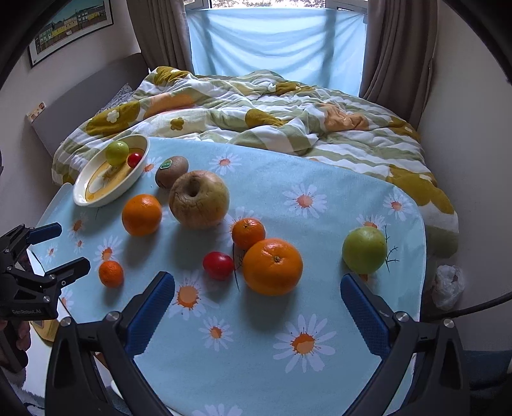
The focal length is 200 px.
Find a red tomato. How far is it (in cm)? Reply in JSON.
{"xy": [218, 265], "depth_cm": 19.5}
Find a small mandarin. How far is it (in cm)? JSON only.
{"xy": [248, 233], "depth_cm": 20.7}
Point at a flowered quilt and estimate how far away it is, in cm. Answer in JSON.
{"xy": [256, 109], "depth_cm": 68.5}
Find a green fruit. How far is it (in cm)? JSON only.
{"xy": [364, 250], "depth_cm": 17.8}
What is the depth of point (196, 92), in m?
0.781
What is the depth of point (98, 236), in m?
0.247
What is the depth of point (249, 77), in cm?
99.9
